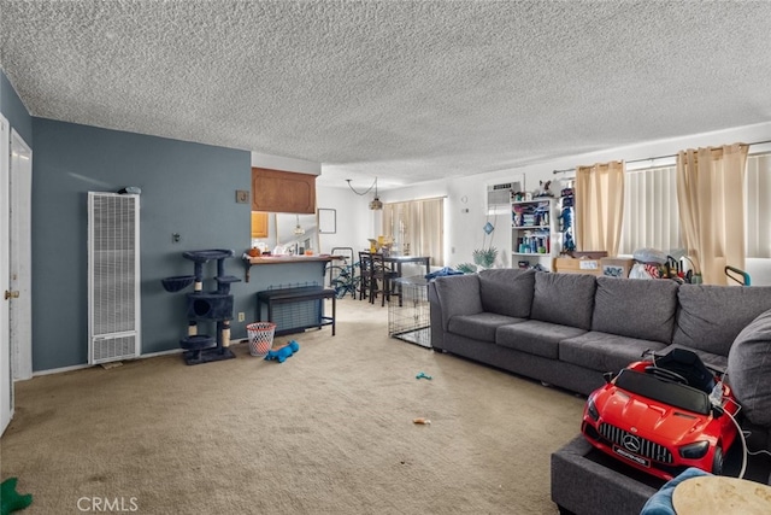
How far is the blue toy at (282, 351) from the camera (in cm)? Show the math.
Edges: (265, 359), (299, 344)
Real span: about 39.2 cm
Span in the image = sqrt((299 - 265)^2 + (359 - 344)^2) = 37 px
Focal length: about 380 px
Depth = focal length * real span / span in the image = 380 * 39.2 / 37 = 402.6 cm
